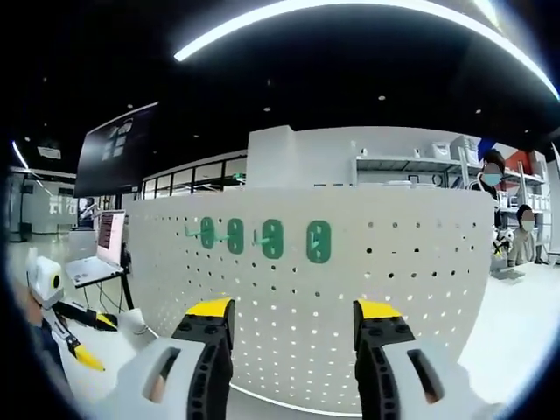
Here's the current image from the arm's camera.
Point (x=193, y=264) appears at a camera distance of 25 centimetres.
Along the camera's viewing axis, point (x=409, y=164) is 192 centimetres out.
The scene depth at point (x=255, y=180) is 287 centimetres.
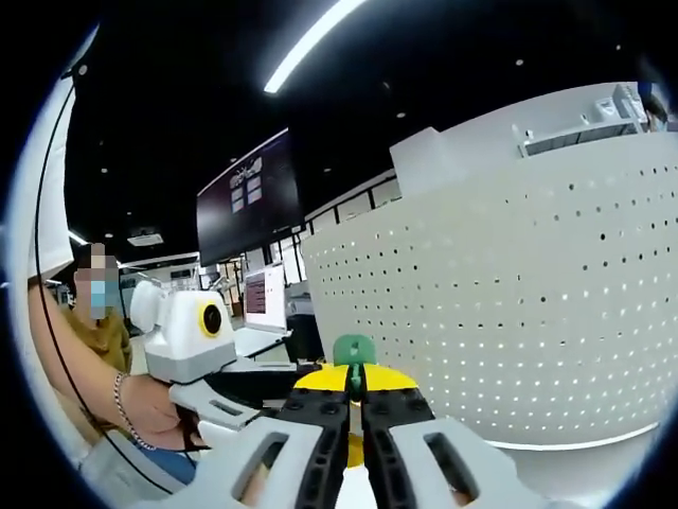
Point (x=481, y=341) appears at a camera distance of 22 centimetres.
Along the camera's viewing axis, point (x=392, y=81) is 181 centimetres out.
The scene depth at point (x=362, y=203) is 409 centimetres.
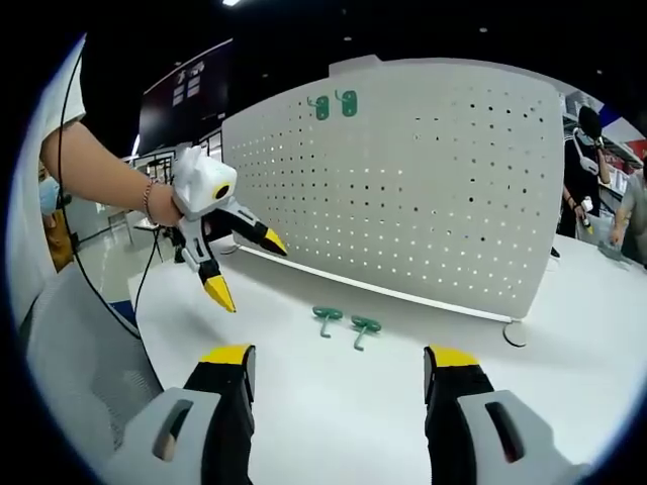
Point (x=476, y=372) appears at a camera distance of 7 centimetres.
Along the camera's viewing axis, point (x=233, y=178) is 23 centimetres out.
The scene depth at point (x=445, y=154) is 24 centimetres.
